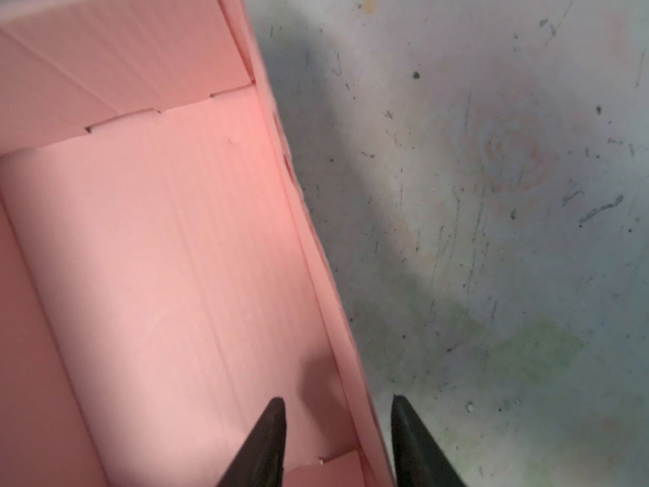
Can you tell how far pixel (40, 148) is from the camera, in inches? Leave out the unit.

4.2

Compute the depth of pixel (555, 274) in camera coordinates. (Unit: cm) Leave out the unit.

13.3

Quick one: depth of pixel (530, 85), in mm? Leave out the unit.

131

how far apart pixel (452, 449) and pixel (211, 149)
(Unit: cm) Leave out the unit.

16.7

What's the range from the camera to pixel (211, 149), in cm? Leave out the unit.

11.3

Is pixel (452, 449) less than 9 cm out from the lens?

no

